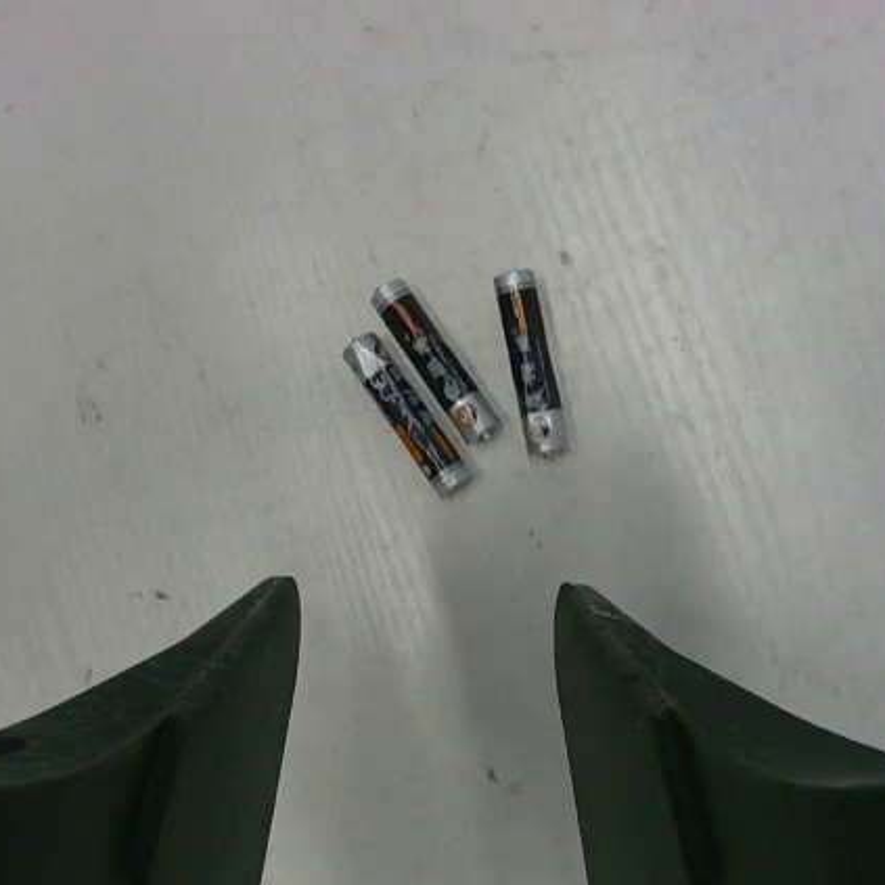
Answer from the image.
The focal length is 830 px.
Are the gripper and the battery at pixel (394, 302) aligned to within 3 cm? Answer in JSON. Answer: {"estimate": true}
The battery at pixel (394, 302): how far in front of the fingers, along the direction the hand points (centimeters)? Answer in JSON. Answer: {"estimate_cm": 7.8}
